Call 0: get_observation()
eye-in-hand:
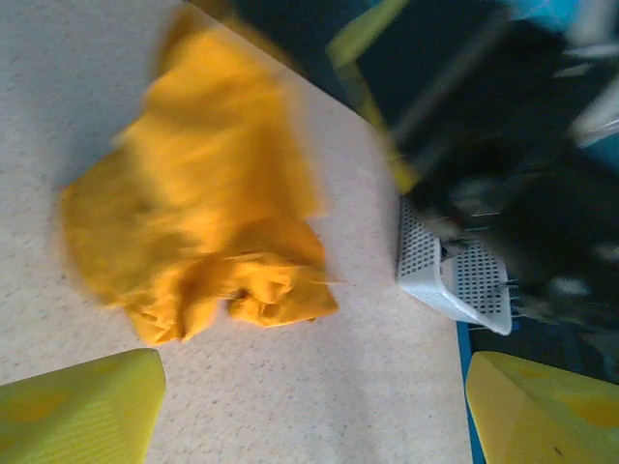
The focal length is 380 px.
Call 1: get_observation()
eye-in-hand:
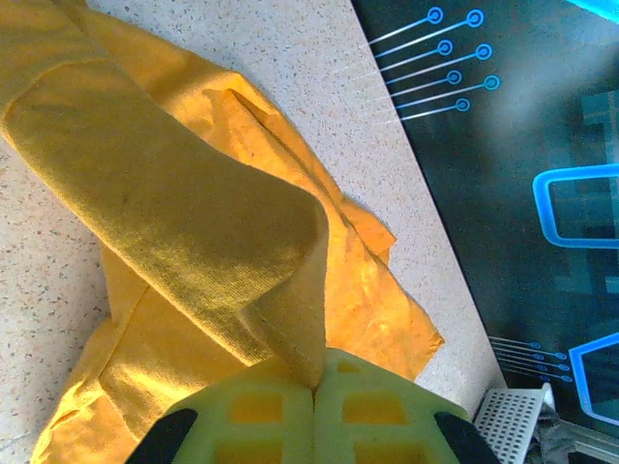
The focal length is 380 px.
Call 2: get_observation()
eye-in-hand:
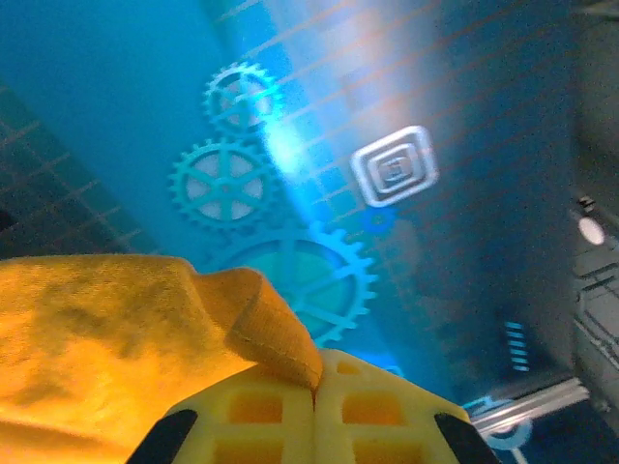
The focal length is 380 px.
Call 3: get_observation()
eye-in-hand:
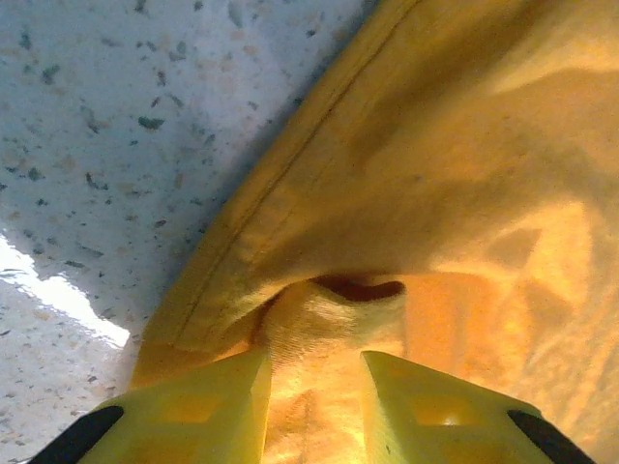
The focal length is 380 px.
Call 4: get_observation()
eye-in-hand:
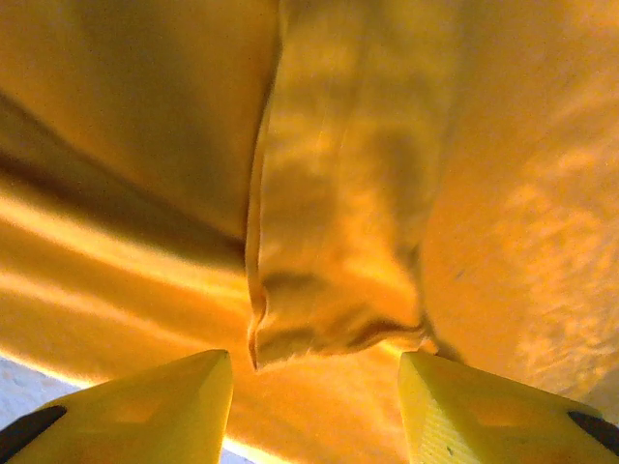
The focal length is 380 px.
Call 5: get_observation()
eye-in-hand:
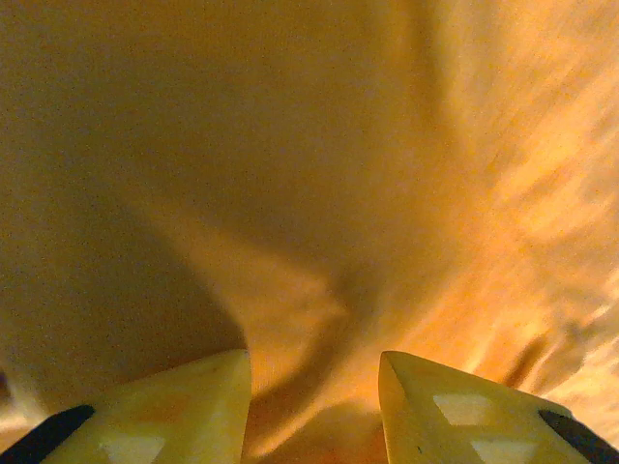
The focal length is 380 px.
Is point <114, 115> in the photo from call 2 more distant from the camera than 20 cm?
yep
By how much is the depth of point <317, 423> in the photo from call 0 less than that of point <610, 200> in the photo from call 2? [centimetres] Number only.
222.8
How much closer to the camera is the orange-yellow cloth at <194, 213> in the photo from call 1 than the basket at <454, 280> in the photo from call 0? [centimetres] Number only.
68.2
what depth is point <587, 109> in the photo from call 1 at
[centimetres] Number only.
39.5
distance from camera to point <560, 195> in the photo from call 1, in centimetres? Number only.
47.4
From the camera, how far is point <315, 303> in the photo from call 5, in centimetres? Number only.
9.7
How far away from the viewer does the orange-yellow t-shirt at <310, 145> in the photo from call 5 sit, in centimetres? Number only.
7.9
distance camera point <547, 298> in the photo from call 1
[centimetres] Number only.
60.5
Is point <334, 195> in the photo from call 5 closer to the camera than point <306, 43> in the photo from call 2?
yep
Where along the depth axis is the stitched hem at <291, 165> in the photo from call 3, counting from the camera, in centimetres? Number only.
8.2
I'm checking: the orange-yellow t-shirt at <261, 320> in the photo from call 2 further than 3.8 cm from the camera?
yep
